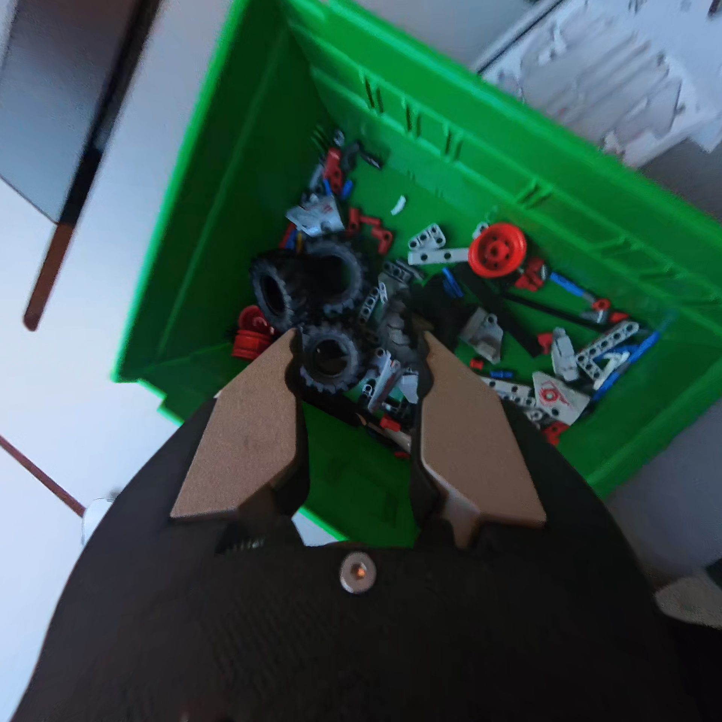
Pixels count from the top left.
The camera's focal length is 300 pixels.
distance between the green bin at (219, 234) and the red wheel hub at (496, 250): 17.5 centimetres
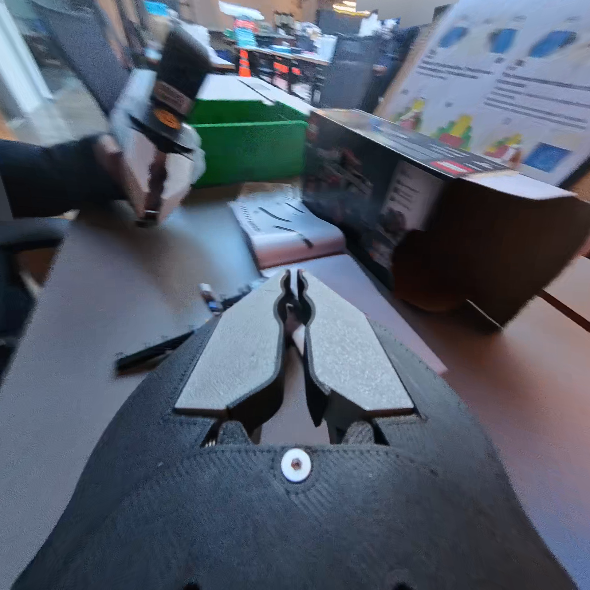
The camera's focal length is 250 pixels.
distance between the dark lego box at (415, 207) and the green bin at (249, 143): 34.7 centimetres
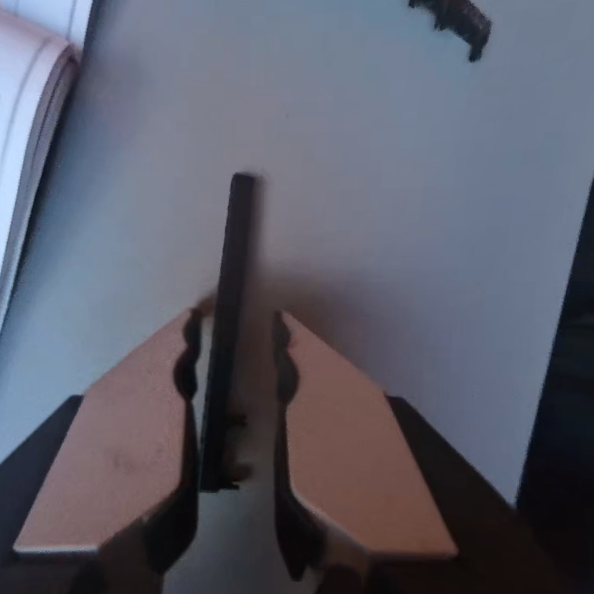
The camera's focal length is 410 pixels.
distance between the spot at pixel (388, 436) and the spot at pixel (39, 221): 13.0 centimetres
